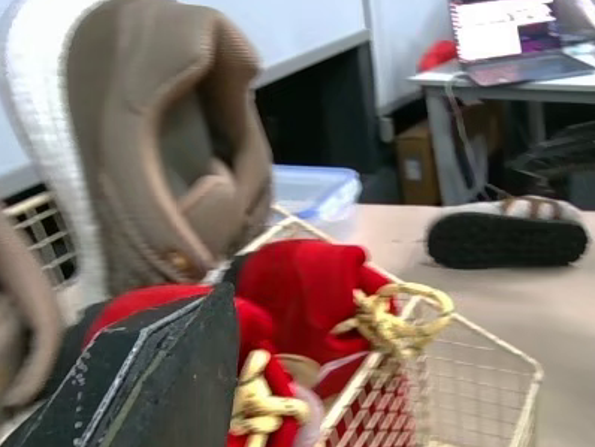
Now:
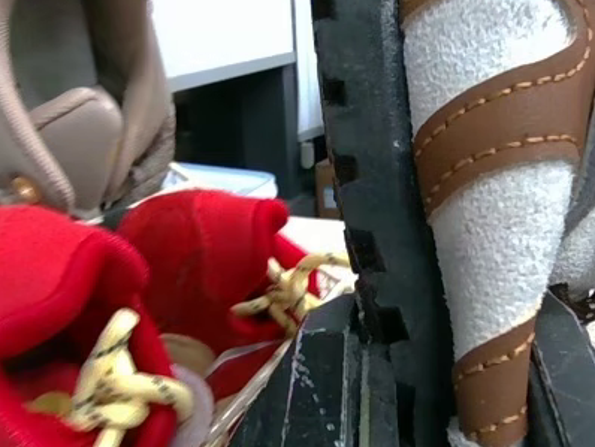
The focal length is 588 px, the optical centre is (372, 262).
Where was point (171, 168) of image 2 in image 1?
[273, 208]
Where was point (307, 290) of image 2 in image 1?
[387, 312]
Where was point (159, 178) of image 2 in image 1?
[265, 220]
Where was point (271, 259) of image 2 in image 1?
[356, 290]
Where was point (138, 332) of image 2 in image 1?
[269, 367]
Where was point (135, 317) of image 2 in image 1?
[266, 355]
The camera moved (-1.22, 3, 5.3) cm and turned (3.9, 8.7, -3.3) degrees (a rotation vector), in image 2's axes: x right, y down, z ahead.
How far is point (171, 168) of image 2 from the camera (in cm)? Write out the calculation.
Match in image 1: (273, 208)
Lens distortion: small
Corrected for the turn = (273, 208) rotated by (-3.9, -8.7, 3.3) degrees = (181, 239)
Disparity in y = 239 - 168 = 71 px
Pixels from centre = 239 - 262 = -23 px
Depth = (focal length * move down - pixels from centre * move ahead) / disparity = (588 * 3 - (-23) * 5.3) / 71 = (1764 - (-121.9)) / 71 = 1885.9 / 71 = 26.6 cm
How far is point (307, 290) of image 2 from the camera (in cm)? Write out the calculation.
Match in image 1: (387, 312)
Lens distortion: small
Corrected for the turn = (387, 312) rotated by (-3.9, -8.7, 3.3) degrees = (293, 351)
Disparity in y = 351 - 290 = 61 px
Pixels from centre = 351 - 262 = 89 px
Depth = (focal length * move down - pixels from centre * move ahead) / disparity = (588 * 3 - 89 * 5.3) / 61 = (1764 - 471.7) / 61 = 1292.3 / 61 = 21.2 cm
